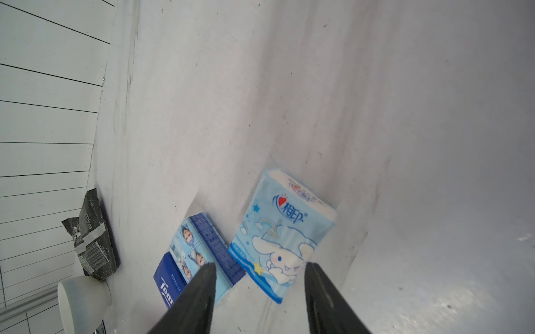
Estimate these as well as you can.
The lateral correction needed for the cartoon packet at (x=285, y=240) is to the right.
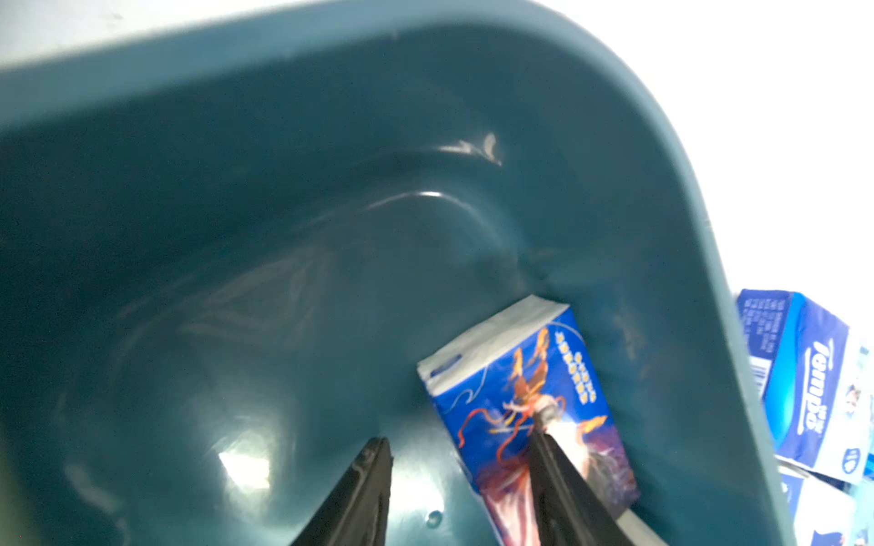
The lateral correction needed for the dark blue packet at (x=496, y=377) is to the right.
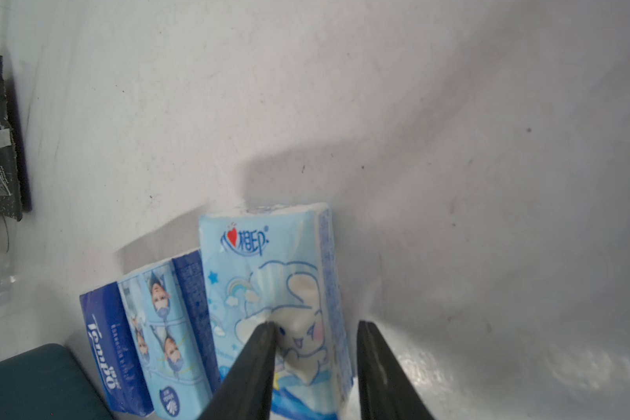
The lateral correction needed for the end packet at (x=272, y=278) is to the left.
